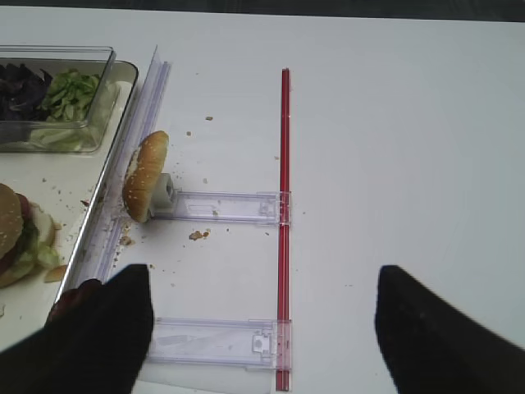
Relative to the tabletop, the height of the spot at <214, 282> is 0.0 inches.
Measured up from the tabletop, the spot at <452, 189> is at 0.0 inches.
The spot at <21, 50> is 1.8 inches above the tabletop.
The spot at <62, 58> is 1.6 inches above the tabletop.
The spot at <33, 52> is 1.8 inches above the tabletop.
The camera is 13.5 inches above the tabletop.
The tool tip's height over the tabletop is 9.0 inches.
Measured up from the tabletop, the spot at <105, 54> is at 1.9 inches.
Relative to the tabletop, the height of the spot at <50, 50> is 1.8 inches.
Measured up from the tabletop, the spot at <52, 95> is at 1.1 inches.
